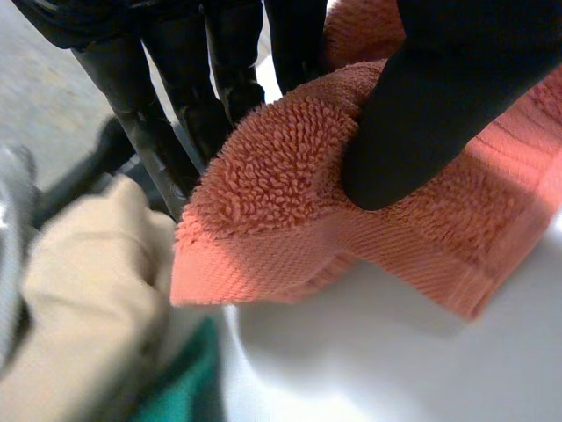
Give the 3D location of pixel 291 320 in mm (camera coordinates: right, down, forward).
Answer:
(5, 48, 154)

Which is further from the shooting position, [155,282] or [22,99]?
[22,99]

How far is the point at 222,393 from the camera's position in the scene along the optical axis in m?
0.152

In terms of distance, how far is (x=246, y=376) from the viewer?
0.496 feet

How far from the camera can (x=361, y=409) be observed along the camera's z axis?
119 millimetres

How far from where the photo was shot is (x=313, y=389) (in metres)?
0.131

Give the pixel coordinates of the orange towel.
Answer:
(291, 212)

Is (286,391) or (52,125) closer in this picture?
(286,391)

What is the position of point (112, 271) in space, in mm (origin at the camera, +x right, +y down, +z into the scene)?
(-61, 21, 124)

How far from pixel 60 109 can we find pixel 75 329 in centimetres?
48.6

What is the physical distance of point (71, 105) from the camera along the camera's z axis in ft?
1.635

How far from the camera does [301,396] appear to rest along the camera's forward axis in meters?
0.132

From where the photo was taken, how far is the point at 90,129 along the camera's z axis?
517 millimetres

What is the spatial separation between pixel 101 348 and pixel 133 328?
1.3 centimetres

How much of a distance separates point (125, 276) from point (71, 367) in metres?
0.034

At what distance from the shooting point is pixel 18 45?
1.494ft

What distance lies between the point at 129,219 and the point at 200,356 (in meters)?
0.070

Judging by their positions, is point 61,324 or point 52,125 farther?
point 52,125
